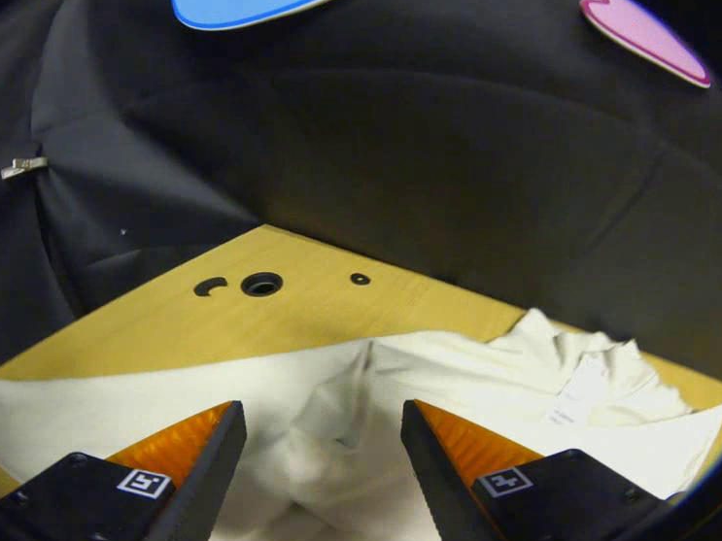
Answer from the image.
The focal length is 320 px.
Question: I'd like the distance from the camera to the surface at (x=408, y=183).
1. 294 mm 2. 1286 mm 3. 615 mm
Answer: 1. 294 mm

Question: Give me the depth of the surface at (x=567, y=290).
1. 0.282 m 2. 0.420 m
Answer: 1. 0.282 m

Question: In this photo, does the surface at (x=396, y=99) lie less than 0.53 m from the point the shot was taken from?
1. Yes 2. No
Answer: 1. Yes

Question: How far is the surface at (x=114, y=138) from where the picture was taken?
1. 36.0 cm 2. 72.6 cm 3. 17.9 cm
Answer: 1. 36.0 cm

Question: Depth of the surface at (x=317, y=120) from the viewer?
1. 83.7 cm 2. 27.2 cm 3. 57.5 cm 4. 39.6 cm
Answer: 2. 27.2 cm

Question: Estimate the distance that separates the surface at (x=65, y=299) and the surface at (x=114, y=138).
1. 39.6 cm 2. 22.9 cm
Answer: 1. 39.6 cm

